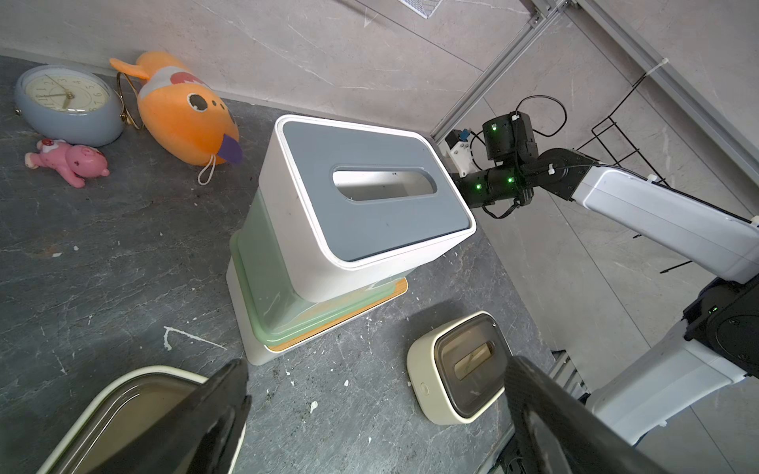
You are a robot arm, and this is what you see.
**Question:** How far away from the viewer does the pink toy sit? I need it in cm. No need to be exact. Leave out the unit.
**Answer:** 30

**Question:** Would the gripper still be short of the grey lid at (365, 228) after advancing 5.4 centimeters in the direction it points?
**Answer:** yes

**Question:** What left/right and up/down correction puts the pink toy dead ahead of the jaws? I need it in cm. No need to be exact.
**Answer:** left: 34 / up: 1

**Question:** how far should the hand go to the side and up or down to be in front of the grey lid at (365, 228)
I need it in cm. No need to be exact.
**Answer:** left: 1 / up: 0

